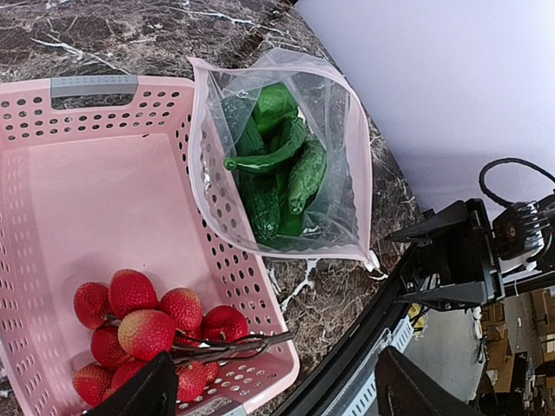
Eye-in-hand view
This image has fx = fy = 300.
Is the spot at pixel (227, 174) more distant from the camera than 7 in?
yes
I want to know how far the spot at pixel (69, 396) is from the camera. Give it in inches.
6.8
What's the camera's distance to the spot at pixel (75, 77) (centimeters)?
19.1
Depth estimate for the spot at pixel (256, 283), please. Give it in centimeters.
24.9
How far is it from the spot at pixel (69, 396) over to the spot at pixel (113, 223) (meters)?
0.166
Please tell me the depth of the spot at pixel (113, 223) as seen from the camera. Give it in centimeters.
25.3
